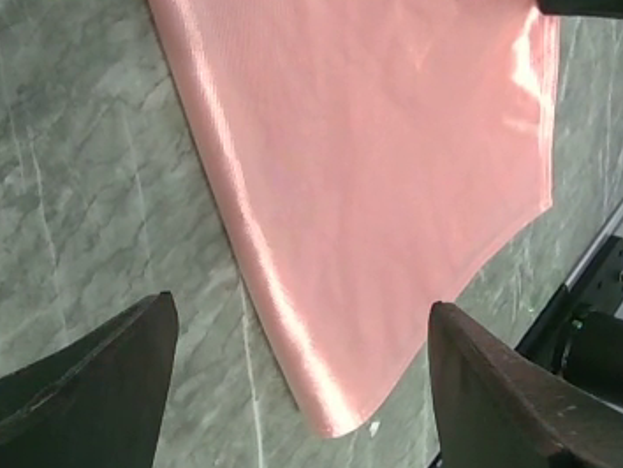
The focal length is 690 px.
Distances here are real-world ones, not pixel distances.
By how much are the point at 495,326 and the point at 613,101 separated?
200mm

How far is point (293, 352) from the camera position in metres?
0.305

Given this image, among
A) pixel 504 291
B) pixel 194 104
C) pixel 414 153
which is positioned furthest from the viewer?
pixel 504 291

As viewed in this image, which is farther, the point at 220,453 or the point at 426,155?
the point at 426,155

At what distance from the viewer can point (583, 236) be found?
0.523m

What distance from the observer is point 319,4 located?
27.9 centimetres

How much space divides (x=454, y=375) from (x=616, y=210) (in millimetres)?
498

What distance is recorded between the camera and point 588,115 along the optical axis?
0.481 metres

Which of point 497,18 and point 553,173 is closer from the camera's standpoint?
point 497,18

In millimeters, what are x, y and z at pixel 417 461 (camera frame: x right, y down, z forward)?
(65, 139, 417)

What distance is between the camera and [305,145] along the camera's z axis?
289 mm

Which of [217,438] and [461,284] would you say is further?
[461,284]

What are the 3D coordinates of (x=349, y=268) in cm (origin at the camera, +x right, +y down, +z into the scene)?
(1.8, 1.6, 32.6)

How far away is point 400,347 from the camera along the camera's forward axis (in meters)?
0.368

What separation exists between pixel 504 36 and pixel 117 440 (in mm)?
330

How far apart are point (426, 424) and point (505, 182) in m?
0.154

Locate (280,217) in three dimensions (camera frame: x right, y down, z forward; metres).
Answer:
(-0.013, -0.007, 0.288)

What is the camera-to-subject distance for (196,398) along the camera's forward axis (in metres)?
0.278

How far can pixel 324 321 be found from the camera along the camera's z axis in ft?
1.049

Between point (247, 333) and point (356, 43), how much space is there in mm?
133

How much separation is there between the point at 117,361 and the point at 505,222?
350mm

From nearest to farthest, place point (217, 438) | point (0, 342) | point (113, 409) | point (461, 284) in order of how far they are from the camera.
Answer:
point (113, 409) → point (0, 342) → point (217, 438) → point (461, 284)

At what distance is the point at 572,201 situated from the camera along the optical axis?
494 millimetres
